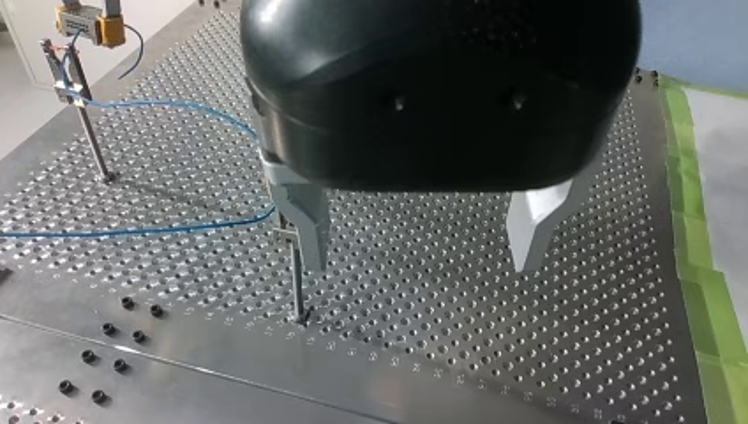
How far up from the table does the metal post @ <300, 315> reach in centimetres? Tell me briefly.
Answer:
It stands 8.9cm high.
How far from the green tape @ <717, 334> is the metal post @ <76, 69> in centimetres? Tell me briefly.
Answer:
About 68.3cm, straight-line.
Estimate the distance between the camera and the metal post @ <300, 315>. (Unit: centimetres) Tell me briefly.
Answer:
Around 51.0cm.
